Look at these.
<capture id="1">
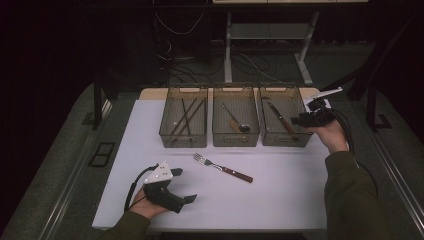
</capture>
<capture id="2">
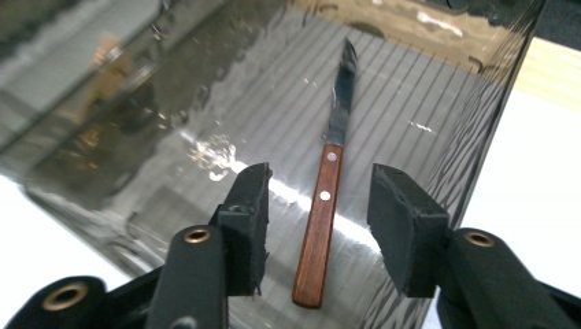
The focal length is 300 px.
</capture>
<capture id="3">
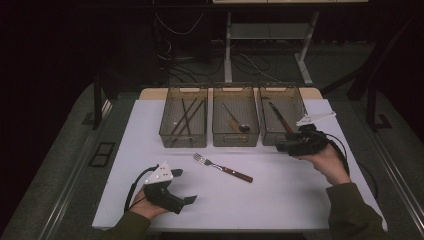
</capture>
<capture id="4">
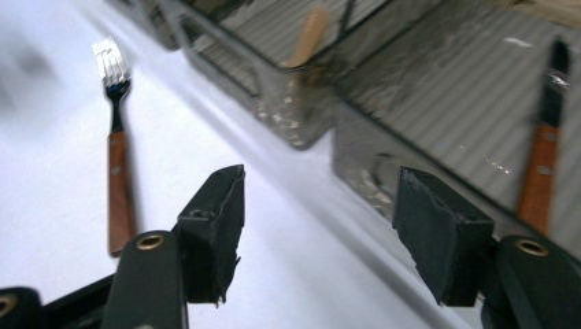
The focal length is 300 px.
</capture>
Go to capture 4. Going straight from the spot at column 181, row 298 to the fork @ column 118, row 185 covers eighteen centimetres.
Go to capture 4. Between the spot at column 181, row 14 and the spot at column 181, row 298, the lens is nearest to the spot at column 181, row 298.
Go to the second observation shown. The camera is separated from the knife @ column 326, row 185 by nineteen centimetres.
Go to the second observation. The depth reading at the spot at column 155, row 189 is twenty centimetres.
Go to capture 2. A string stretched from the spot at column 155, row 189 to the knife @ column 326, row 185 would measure eleven centimetres.
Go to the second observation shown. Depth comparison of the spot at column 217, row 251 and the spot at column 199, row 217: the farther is the spot at column 199, row 217.
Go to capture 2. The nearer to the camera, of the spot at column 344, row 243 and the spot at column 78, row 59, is the spot at column 344, row 243.
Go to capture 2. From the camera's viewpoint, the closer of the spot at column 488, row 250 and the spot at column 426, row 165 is the spot at column 488, row 250.
